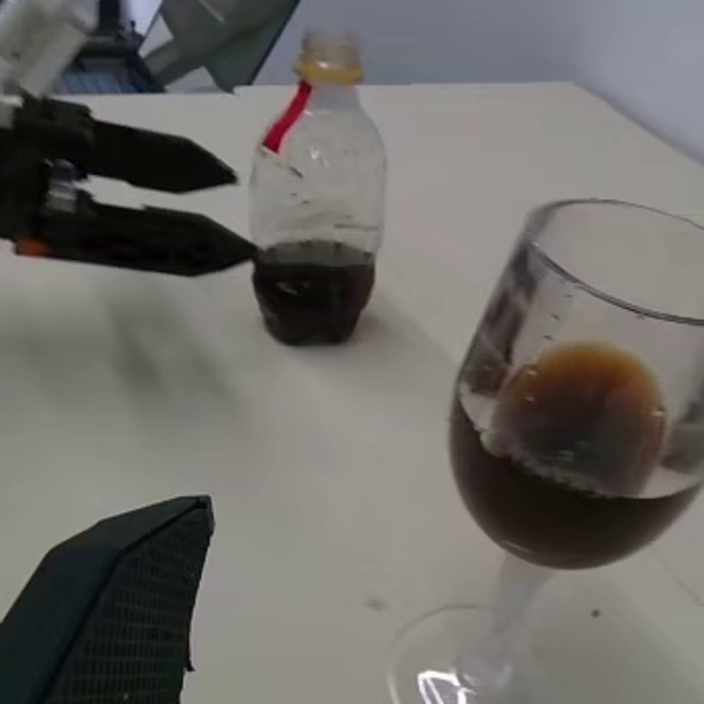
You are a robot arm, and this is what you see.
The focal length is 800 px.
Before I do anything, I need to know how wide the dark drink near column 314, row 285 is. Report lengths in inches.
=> 2.2 inches
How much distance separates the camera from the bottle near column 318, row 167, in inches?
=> 14.1 inches
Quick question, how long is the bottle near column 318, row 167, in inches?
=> 5.7 inches
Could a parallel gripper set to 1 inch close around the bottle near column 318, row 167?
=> nope
